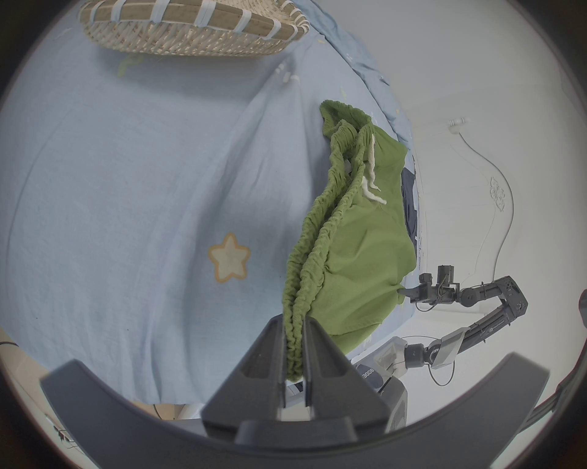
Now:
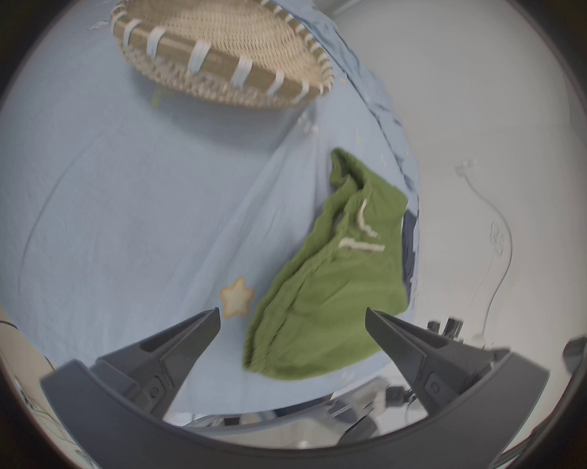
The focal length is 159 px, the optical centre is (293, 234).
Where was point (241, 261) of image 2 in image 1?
[229, 214]
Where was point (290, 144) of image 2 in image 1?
[270, 93]
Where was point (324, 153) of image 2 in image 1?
[311, 105]
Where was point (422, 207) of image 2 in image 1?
[417, 167]
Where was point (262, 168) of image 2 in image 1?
[242, 115]
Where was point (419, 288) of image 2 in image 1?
[423, 247]
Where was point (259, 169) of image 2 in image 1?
[239, 116]
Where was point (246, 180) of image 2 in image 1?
[225, 127]
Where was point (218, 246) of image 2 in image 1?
[200, 199]
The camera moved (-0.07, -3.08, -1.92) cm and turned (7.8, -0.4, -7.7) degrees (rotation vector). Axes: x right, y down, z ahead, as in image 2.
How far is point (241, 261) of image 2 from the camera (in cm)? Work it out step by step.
In image 1: (229, 214)
Lens distortion: small
With the camera's turn undone = (229, 214) rotated by (-7.8, 0.4, 7.7) degrees = (233, 228)
Disparity in y = 228 - 261 = -33 px
Pixels from centre = 228 - 234 = -6 px
Depth = (focal length * move down - pixels from centre * move ahead) / disparity = (159 * (-3.08) - (-6) * (-1.92)) / (-33) = (-489.72 - 11.52) / (-33) = -501.24 / (-33) = 15.2 cm
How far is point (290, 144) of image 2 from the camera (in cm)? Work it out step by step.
In image 1: (270, 93)
Lens distortion: too large to triangulate
Depth by eye ≈ 18.7 cm
